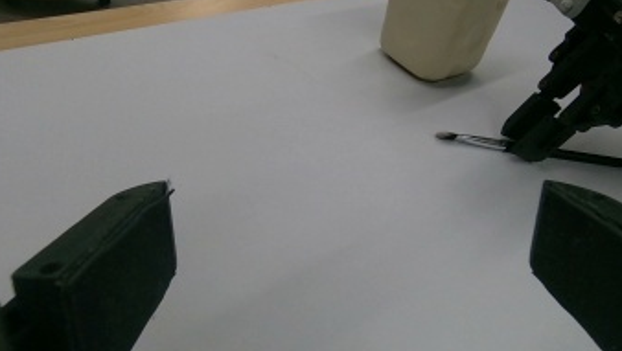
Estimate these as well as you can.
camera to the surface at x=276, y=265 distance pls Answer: ~8.5 inches
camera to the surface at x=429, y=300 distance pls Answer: ~8.3 inches
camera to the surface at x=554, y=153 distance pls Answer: ~12.2 inches
